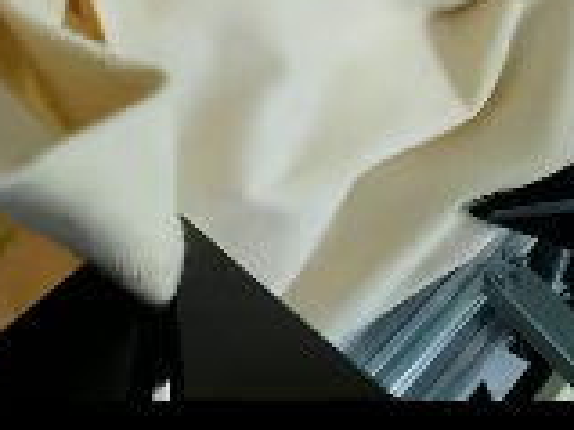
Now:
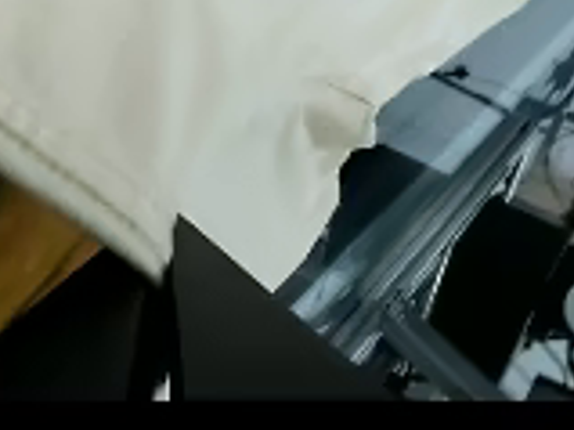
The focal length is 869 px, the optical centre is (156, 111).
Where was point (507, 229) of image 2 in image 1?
out of view
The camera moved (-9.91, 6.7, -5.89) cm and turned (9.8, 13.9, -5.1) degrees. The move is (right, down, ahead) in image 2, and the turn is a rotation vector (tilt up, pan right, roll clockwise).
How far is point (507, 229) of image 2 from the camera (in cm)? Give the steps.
In image 1: out of view, so can't triangulate
Depth by eye: about 71.6 cm
